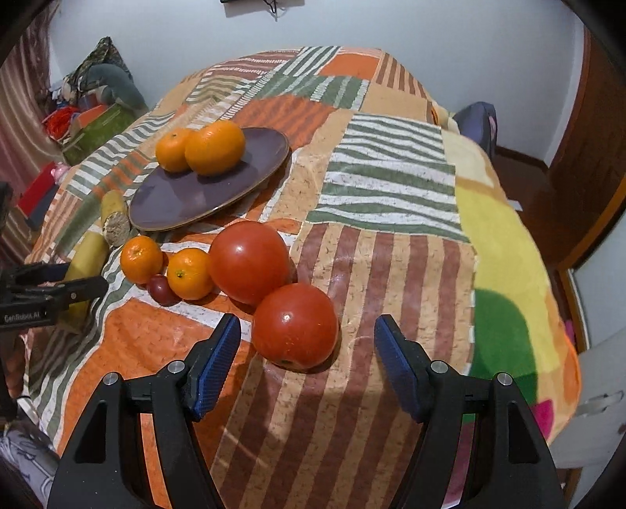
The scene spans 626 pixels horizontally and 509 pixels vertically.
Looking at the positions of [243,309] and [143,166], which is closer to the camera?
[243,309]

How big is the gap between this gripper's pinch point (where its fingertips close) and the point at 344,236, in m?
0.065

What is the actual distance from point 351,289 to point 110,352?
0.560 feet

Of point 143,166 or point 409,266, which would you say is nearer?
point 409,266

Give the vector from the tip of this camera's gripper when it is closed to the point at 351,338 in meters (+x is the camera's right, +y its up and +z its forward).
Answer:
(0.025, -0.009, 0.003)

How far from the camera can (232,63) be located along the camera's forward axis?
17.63 inches

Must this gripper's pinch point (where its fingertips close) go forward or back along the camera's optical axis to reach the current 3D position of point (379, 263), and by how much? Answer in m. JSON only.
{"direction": "forward", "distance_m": 0.019}

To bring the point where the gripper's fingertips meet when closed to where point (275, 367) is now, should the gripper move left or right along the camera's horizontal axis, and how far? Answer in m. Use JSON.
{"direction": "left", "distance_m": 0.018}

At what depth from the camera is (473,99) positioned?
3.092ft

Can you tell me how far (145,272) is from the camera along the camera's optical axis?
0.153 metres

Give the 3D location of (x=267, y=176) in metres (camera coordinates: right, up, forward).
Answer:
(-0.032, 0.069, 0.192)

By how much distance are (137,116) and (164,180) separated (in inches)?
63.61

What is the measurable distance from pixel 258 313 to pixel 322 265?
55 mm

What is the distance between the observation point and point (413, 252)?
14.4 cm

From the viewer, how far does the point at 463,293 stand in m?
0.132

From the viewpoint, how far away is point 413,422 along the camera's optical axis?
10.1 centimetres

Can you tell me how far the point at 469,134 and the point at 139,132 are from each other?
1407mm

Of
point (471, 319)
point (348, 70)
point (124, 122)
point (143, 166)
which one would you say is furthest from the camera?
point (124, 122)

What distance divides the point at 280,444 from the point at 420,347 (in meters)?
0.087

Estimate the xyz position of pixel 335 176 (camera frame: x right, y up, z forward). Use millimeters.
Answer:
(28, 77, 214)

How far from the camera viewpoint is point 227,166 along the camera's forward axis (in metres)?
0.224

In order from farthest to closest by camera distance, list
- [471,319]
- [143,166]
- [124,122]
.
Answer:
1. [124,122]
2. [143,166]
3. [471,319]

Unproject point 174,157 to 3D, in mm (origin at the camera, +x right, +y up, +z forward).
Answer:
(-157, 121, 239)

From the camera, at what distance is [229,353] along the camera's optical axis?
0.090m

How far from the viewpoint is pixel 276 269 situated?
0.131 m

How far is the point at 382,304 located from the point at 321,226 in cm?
6.9

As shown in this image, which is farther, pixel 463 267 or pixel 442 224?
pixel 442 224
